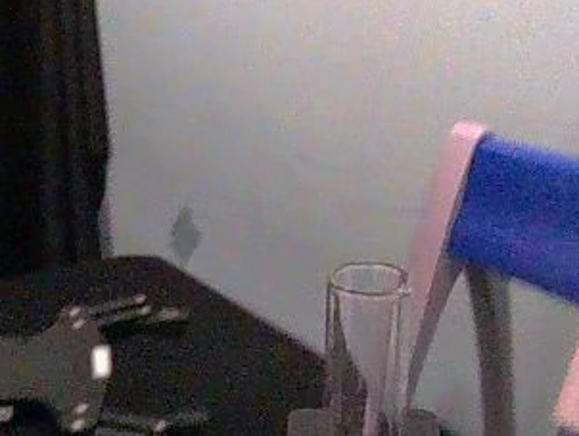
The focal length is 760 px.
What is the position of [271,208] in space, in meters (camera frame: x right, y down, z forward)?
(-0.018, -0.010, 0.762)

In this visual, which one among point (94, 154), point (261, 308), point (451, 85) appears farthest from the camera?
point (94, 154)

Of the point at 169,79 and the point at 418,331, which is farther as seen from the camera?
the point at 169,79

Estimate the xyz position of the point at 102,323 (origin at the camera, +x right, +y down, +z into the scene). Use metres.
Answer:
(-0.110, 0.062, 0.456)

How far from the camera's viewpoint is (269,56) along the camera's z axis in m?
0.718

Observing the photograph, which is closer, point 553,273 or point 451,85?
point 553,273

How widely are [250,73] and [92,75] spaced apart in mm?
333

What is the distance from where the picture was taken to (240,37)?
74.9cm

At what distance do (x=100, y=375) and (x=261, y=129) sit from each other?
38.1cm

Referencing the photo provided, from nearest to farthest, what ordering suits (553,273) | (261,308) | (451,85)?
1. (553,273)
2. (451,85)
3. (261,308)

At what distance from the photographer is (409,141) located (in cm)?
59.6

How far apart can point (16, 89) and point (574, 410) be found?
868 mm

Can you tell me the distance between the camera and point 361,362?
5.36 inches

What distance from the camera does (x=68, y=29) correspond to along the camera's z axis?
3.189 ft

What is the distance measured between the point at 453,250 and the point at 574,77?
15.0cm

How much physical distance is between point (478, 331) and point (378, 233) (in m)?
0.175

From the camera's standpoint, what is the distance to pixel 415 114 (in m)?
0.586

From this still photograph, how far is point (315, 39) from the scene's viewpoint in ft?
2.176

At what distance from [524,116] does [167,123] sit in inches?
19.41

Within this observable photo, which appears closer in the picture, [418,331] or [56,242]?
[418,331]

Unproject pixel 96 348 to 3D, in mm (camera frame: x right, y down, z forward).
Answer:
(-109, 74, 435)

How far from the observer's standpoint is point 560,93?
481 millimetres

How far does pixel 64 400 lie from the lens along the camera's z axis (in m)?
0.406
